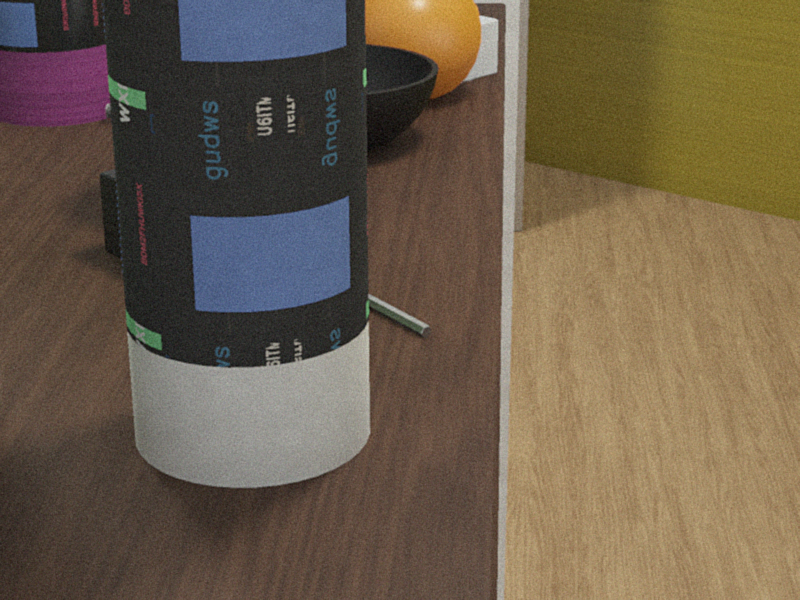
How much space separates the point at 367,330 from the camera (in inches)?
19.43

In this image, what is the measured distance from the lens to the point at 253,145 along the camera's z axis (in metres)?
0.437

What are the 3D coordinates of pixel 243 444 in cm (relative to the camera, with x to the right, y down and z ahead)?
(-4.7, 4.3, 47.1)

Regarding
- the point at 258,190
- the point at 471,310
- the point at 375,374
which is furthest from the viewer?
the point at 471,310

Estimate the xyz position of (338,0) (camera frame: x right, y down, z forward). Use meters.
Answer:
(-0.017, -0.083, 0.436)

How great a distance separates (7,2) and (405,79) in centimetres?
21.1

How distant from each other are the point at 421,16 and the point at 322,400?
41.0 cm

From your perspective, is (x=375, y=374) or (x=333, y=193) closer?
(x=333, y=193)

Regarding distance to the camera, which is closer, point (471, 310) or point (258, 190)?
point (258, 190)

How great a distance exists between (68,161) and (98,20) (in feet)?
0.311

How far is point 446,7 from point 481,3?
29.4 centimetres

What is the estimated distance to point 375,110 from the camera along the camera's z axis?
75.5 cm

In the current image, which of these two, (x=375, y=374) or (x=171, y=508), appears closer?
(x=171, y=508)

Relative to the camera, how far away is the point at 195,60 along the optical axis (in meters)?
0.427

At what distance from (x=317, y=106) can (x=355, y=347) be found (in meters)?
0.081

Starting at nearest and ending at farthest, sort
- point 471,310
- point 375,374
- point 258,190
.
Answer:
point 258,190
point 375,374
point 471,310

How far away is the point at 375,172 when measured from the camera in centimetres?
76.6

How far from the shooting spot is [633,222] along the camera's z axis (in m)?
3.427

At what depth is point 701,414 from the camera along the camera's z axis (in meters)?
2.563

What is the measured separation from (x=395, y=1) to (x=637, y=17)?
2.777 m

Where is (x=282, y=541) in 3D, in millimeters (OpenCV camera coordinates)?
(-33, 69, 448)

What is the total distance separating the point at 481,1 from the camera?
1.162 metres

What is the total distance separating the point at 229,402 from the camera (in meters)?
0.466
